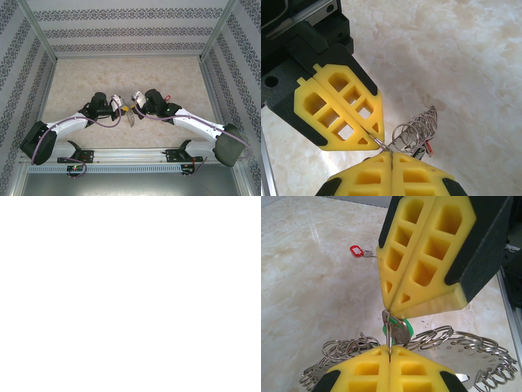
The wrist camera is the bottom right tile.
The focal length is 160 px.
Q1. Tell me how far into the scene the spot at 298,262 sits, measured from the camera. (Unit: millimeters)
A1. 348 mm

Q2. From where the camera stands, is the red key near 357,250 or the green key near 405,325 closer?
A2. the green key

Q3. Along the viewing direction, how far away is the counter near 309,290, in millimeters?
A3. 299 mm

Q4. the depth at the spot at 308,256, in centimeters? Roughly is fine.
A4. 36 cm

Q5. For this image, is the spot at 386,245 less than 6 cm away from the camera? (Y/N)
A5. N

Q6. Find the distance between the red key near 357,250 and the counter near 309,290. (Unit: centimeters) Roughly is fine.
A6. 15 cm

